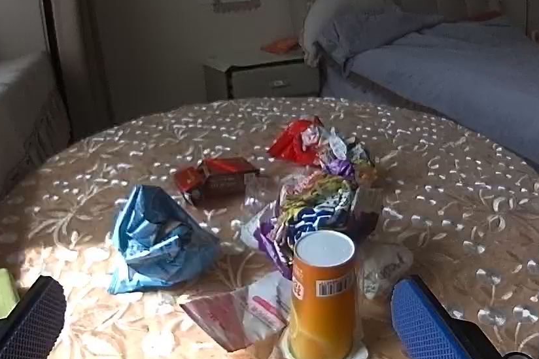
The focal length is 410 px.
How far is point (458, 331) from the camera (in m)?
0.080
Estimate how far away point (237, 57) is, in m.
1.981
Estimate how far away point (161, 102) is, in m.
2.117
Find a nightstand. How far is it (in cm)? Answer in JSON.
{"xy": [250, 72], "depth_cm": 178.8}
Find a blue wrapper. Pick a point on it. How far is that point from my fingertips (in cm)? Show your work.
Where the fingertips would meet: pixel (225, 279), depth ~ 13.1 cm
Blue wrapper: pixel (163, 246), depth ~ 30.7 cm
Ahead = object depth - fingertip depth = 30.7 - 13.1 = 17.6 cm
Right of the fingertips ~ -4.8 cm
Down from the fingertips ~ 2.2 cm
Distance = sqrt(ahead**2 + right**2 + down**2) = sqrt(17.6**2 + (-4.8)**2 + 2.2**2) = 18.4 cm
